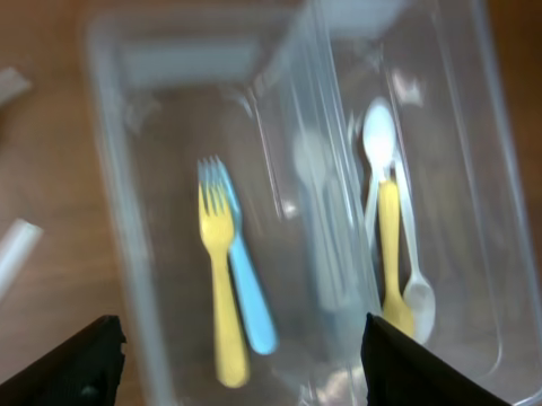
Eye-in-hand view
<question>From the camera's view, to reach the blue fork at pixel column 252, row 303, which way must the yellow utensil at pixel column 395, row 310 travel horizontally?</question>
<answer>Left.</answer>
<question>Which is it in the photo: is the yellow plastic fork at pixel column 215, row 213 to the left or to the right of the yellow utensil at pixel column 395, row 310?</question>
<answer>Left.</answer>
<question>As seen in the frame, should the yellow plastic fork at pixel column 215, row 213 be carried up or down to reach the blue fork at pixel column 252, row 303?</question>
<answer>Down.</answer>
